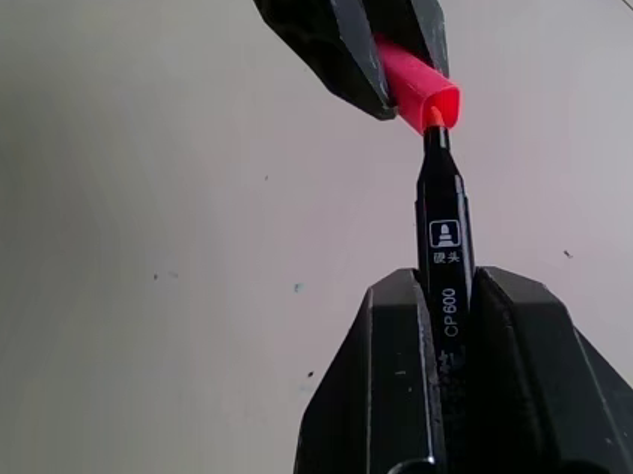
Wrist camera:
> Tell me the distance from the viewpoint to the cap seen at (422, 88). Use centimetres. No need to be exact.
about 11 cm
> Find the distance between the point at (395, 402) and the camera. Use centimetres. No need to be exact.
about 6 cm
> Judging from the image, how far is the point at (419, 112) from the point at (518, 301), in centimetres? No need to be exact.
about 5 cm
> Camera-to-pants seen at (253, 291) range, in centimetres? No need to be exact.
I can't spot any pants.
> How far from the camera would you say the dark marker seen at (443, 248) is, in centimetres? No need to be exact.
about 9 cm
